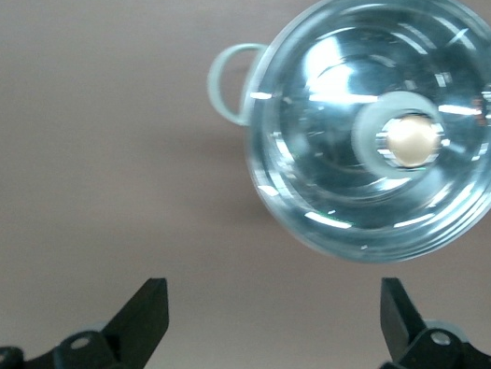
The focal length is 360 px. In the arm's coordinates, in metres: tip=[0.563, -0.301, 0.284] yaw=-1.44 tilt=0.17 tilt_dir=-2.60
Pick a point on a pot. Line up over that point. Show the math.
Pot: pixel (304, 201)
Going straight down, the gripper lands at: (273, 174)
Gap right in the picture ~ 0.030 m
Gap up in the picture ~ -0.034 m
Picture right, in the arm's axes = (cos(yaw), sin(yaw)) = (cos(-1.44), sin(-1.44)) = (0.130, -0.991)
Picture up, in the arm's axes = (-sin(yaw), cos(yaw)) = (0.991, 0.130)
Move = gap right * picture right + gap up * picture up = 0.030 * (0.130, -0.991) + (-0.034) * (0.991, 0.130) = (-0.030, -0.034) m
Target = tip + move = (0.563, -0.301) + (-0.030, -0.034) = (0.533, -0.335) m
Distance to move = sqrt((-0.030)**2 + (-0.034)**2) = 0.045 m
Lined up before the move (within 0.02 m)? 0.045 >= 0.02, so no
